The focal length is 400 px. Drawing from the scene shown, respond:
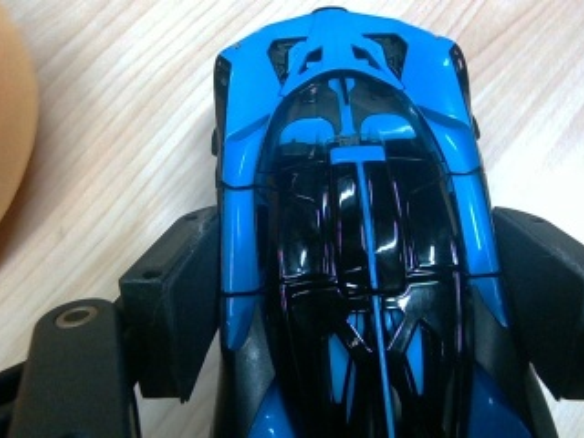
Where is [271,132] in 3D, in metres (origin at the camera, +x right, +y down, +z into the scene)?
(-0.004, -0.019, 0.085)

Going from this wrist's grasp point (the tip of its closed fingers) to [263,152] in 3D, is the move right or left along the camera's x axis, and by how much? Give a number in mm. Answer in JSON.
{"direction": "left", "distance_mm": 24}

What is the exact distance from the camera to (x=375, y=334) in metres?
0.069

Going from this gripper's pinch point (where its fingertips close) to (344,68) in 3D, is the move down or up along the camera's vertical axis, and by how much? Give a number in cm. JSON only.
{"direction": "up", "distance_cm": 4.1}

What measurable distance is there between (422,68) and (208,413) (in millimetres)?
109

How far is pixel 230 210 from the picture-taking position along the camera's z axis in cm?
8.3

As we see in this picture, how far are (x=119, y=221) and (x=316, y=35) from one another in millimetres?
89

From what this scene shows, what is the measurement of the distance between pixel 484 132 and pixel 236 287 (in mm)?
107

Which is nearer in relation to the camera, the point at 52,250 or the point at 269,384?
the point at 269,384

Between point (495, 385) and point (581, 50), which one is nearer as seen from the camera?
point (495, 385)

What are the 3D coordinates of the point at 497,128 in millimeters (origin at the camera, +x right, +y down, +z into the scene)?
(73, -32, 136)

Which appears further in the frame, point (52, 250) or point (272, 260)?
point (52, 250)

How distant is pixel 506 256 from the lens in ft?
0.253

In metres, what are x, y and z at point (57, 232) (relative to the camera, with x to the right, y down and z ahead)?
(-0.078, 0.005, 0.138)

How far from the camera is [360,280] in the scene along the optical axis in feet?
0.234

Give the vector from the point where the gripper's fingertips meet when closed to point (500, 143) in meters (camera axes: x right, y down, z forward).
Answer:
(0.056, -0.034, 0.022)

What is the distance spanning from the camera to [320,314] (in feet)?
0.234

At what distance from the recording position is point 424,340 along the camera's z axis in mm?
69

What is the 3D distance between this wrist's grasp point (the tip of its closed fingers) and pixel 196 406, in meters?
0.064

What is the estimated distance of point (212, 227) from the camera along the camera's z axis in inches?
3.26

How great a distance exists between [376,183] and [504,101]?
95 mm

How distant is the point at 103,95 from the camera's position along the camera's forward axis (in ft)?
0.503

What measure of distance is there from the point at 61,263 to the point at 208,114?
71 mm

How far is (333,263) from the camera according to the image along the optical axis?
0.240ft
